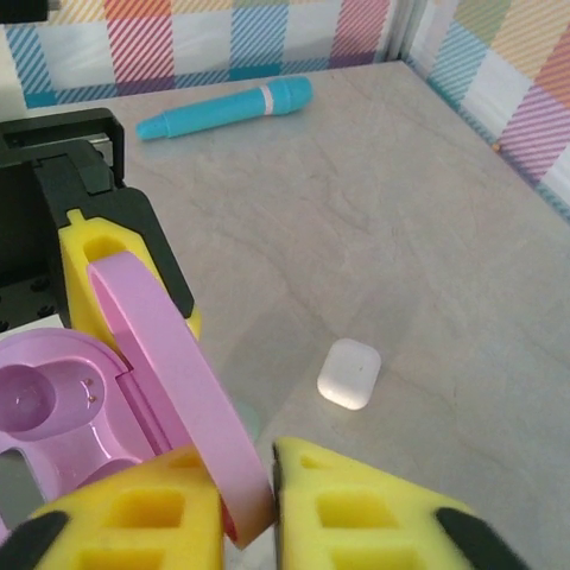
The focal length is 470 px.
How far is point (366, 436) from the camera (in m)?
0.374
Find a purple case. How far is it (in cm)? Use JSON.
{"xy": [37, 416], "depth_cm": 10.2}
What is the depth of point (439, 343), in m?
0.431
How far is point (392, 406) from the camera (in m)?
0.391
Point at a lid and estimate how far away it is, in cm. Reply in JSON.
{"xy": [172, 369], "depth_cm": 7.2}
